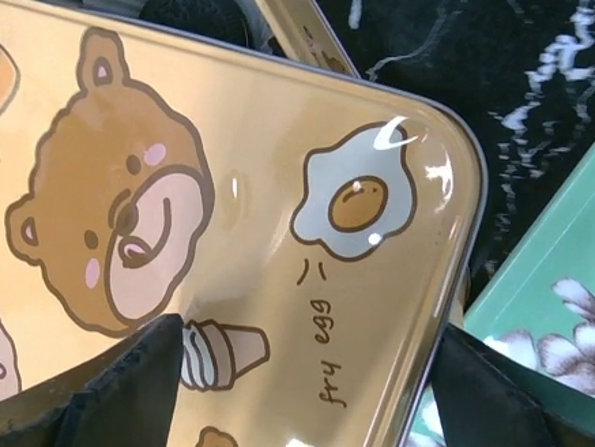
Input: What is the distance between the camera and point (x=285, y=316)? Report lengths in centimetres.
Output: Roughly 13.1 cm
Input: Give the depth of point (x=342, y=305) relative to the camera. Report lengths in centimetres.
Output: Roughly 12.4 cm
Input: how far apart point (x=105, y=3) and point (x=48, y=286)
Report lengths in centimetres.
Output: Roughly 11.5 cm
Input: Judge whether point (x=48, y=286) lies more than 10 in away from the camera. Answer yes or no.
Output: No
